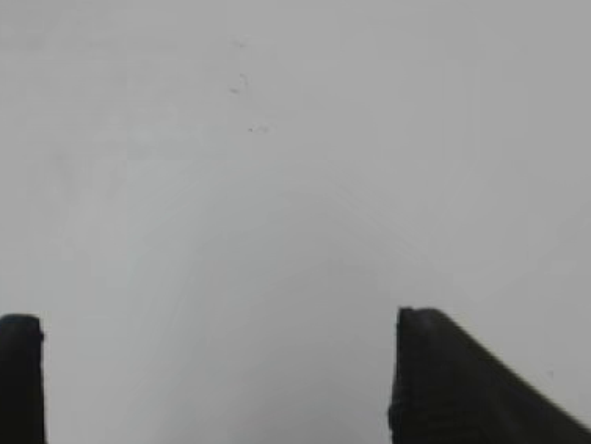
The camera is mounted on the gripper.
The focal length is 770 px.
What's the camera's distance to point (333, 90) (cm)? Format: JSON
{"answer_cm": 47.8}
Is it the case that point (414, 80) lies farther from the camera than point (284, 333)? Format: JSON
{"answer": true}
Could you check if point (369, 272) is closer to the camera than 20 centimeters? Format: JSON
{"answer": false}
Which one is more distant from the lens: point (264, 63) or point (63, 201)? Format: JSON
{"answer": "point (264, 63)"}
depth of point (88, 113)
(Unit: cm) Format: JSON
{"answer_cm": 44.2}
